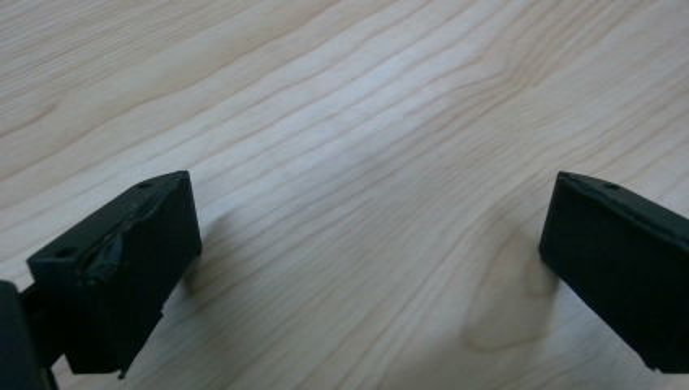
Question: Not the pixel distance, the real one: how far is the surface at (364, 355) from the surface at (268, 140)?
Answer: 2.7 inches.

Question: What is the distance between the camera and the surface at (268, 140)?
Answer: 4.3 inches.

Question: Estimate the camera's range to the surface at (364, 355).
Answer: 3.4 inches.

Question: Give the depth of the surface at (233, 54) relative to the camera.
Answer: 4.9 inches.

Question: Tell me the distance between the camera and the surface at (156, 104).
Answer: 4.5 inches.

